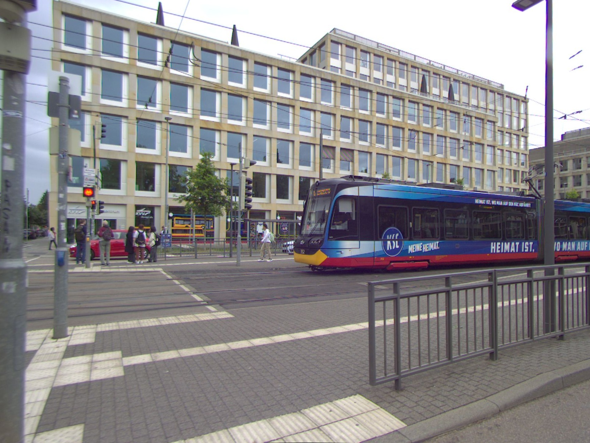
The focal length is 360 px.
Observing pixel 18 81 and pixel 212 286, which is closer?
pixel 18 81

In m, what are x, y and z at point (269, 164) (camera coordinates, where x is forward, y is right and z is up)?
(38.48, -2.66, 5.72)

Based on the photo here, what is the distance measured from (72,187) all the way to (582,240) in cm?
3649

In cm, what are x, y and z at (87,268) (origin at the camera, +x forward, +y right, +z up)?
(1353, -754, -166)

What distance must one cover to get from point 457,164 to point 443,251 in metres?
42.5

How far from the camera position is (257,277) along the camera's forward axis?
11.9 m

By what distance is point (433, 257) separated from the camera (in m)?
14.5

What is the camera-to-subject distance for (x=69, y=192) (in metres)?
30.4

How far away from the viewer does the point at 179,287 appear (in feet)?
31.3

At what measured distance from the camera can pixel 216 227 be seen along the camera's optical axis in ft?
119

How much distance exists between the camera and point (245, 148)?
37.7 meters

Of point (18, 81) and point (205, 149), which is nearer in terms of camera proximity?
point (18, 81)

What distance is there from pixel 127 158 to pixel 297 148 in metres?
17.0

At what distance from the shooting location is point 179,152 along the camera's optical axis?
34709 millimetres

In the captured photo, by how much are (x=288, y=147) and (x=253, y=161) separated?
439 centimetres

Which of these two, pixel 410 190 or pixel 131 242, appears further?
pixel 131 242

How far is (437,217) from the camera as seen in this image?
14886 millimetres

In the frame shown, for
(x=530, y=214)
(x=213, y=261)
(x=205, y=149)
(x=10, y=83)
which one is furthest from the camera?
(x=205, y=149)

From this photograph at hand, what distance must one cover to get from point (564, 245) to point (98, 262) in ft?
75.2

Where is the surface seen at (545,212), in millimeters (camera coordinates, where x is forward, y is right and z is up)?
(4751, 3364, 120)

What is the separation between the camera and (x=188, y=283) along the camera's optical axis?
397 inches

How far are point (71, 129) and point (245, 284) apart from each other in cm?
582

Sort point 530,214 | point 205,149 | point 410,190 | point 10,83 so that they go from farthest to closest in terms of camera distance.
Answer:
point 205,149 > point 530,214 > point 410,190 > point 10,83
